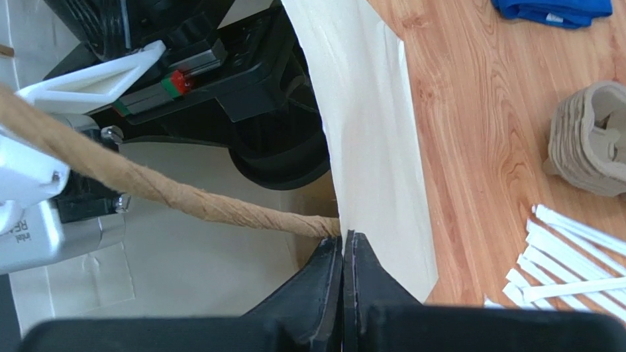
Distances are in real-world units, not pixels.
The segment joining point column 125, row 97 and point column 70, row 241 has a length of 2 inches.
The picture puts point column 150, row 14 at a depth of 6 inches.
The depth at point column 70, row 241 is 5 inches.
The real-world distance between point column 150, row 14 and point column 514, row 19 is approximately 20 inches.
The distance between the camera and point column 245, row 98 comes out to 6 inches.
